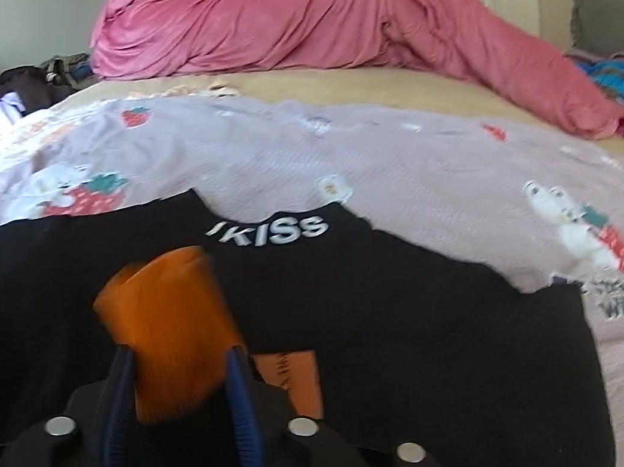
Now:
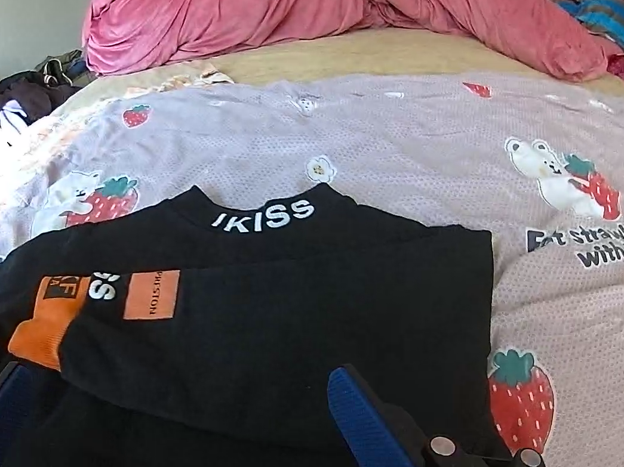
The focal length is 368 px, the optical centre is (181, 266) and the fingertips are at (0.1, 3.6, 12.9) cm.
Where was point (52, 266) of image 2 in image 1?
[21, 255]
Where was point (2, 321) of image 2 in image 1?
out of view
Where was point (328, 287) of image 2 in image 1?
[341, 317]
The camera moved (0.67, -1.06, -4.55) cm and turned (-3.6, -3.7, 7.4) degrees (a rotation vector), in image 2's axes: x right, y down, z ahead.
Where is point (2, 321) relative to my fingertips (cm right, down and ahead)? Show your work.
Match in image 1: out of view, so can't triangulate
Depth: about 29.9 cm
Right of the camera: about -16.1 cm
Down from the camera: about 4.9 cm
Offset = (right, down, depth) - fingertips = (-16.1, 4.9, 29.9) - (0.1, 3.6, 12.9) = (-16.2, 1.3, 17.0) cm
Between the fingers? no
